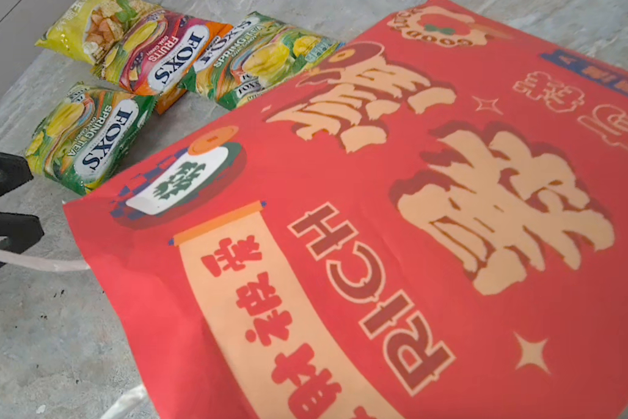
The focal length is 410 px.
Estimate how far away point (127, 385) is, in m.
0.346
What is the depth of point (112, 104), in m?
0.484
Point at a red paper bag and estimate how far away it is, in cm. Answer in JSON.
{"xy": [418, 262], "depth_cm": 12.9}
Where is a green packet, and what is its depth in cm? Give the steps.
Location: (83, 137)
Endpoints: (58, 181), (111, 90)
Size in pixels = sqrt((111 - 58)^2 + (181 - 90)^2) = 105 px
True size ≈ 11.9 cm
Distance from the camera = focal length * true size / size in pixels = 410 * 11.9 / 105 = 46.5 cm
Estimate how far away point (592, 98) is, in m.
0.176
